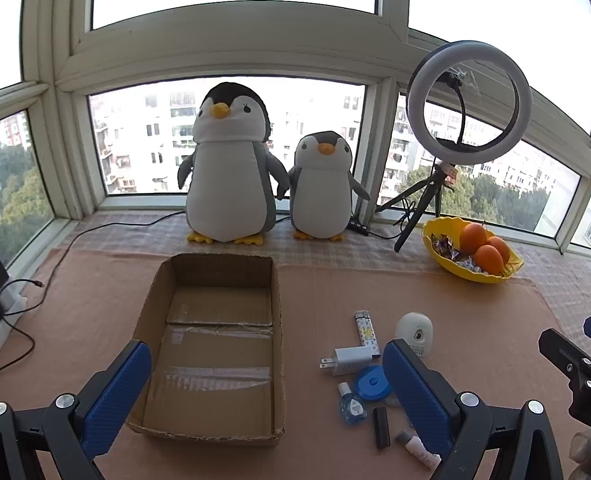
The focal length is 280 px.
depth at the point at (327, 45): 15.5 inches.
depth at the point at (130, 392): 3.0 inches.
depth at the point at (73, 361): 10.5 inches.
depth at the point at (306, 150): 18.8 inches.
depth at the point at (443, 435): 2.3 inches.
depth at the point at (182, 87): 19.2 inches.
